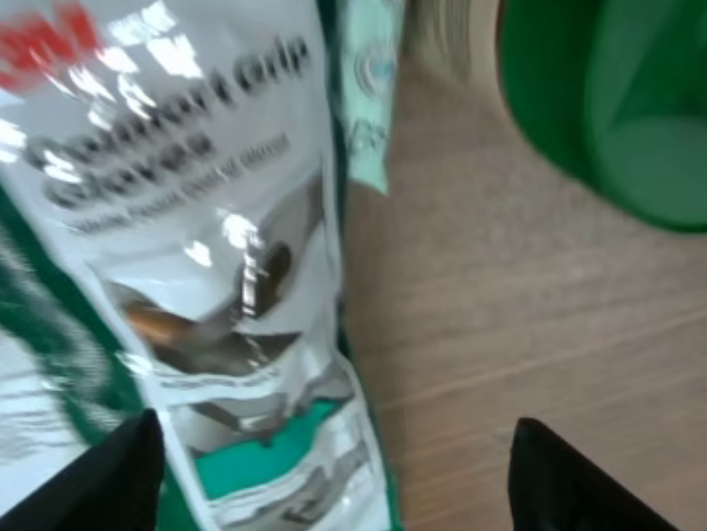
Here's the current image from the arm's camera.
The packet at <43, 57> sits 0.072 meters from the gripper's fingertips.
